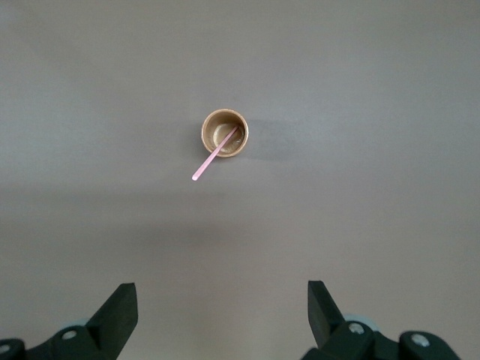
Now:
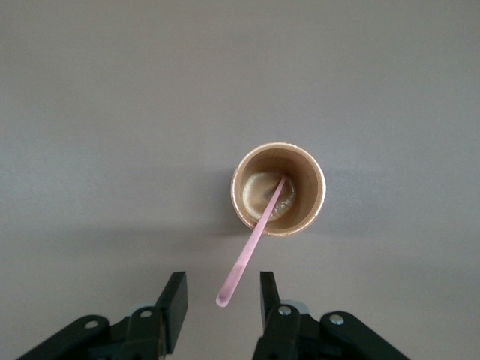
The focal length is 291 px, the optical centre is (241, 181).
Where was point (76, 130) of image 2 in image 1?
[109, 99]
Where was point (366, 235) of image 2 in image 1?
[287, 159]
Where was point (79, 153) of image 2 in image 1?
[113, 114]
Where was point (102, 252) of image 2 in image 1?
[132, 173]
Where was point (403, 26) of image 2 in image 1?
[315, 25]
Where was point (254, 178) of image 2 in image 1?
[220, 127]
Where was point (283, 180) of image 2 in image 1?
[235, 128]
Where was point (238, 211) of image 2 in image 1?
[206, 146]
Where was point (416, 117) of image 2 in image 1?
[320, 86]
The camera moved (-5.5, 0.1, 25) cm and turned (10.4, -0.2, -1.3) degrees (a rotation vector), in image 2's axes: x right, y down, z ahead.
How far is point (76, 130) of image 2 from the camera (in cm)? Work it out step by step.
Same point in image 1: (109, 99)
Lens distortion: small
With the camera's turn undone = (109, 99) rotated by (-10.4, 0.2, 1.3) degrees = (116, 151)
Disparity in x = 116 − 76 = 40 px
Pixels from centre = 116 − 241 = -125 px
Depth = (focal length × move right − pixels from centre × move ahead) ÷ disparity = (291 × (-5.5) − (-125) × 25) ÷ 40 = (-1600.5 − (-3125)) ÷ 40 = 1524.5 ÷ 40 = 38.1 cm
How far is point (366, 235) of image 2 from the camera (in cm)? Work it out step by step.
Same point in image 1: (287, 159)
Lens distortion: small
With the camera's turn undone = (287, 159) rotated by (-10.4, 0.2, 1.3) degrees = (288, 213)
Disparity in x = 288 − 366 = -78 px
Pixels from centre = 288 − 241 = 47 px
Depth = (focal length × move right − pixels from centre × move ahead) ÷ disparity = (291 × (-5.5) − 47 × 25) ÷ (-78) = (-1600.5 − 1175) ÷ (-78) = -2775.5 ÷ (-78) = 35.6 cm
